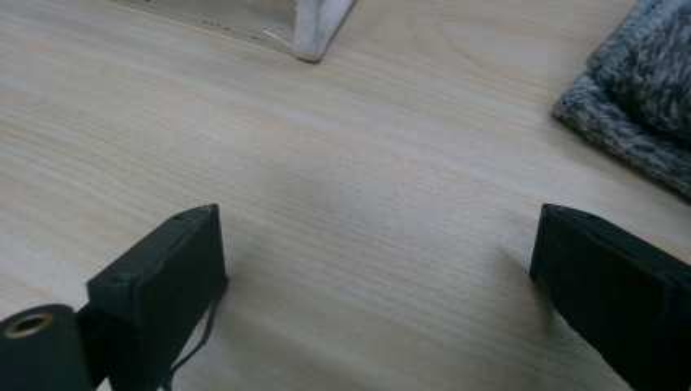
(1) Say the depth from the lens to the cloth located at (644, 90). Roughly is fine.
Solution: 4 inches or so.
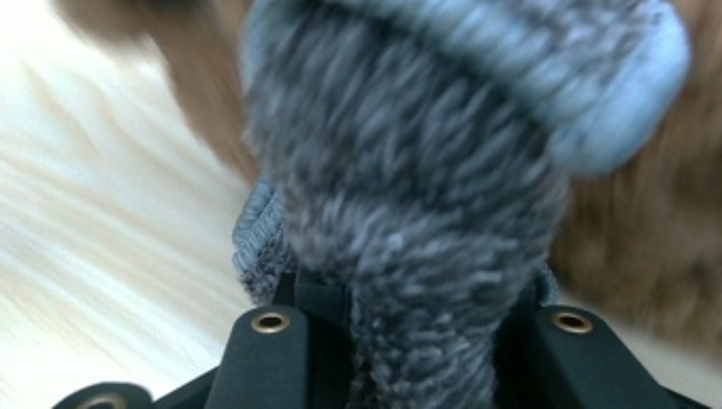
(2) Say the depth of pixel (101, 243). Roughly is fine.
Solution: 7 inches or so.
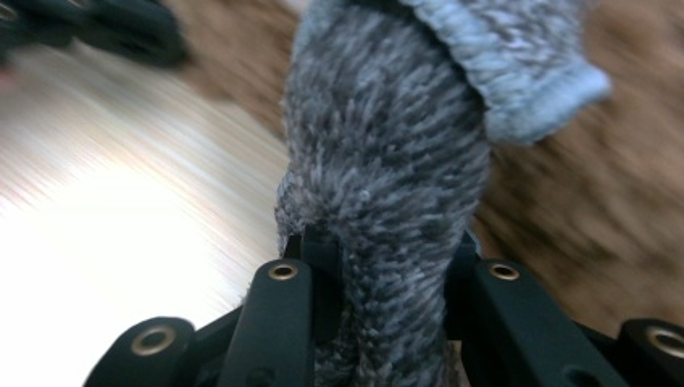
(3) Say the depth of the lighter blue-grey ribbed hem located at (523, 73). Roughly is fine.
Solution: 2 inches or so.
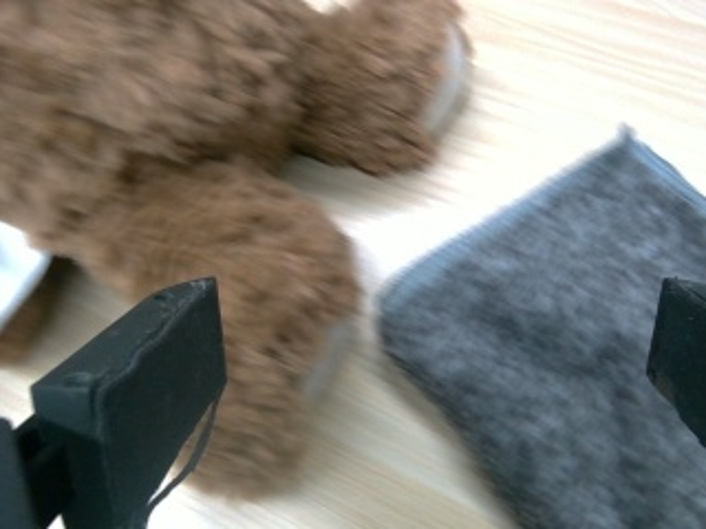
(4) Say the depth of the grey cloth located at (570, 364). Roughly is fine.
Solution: 6 inches or so.
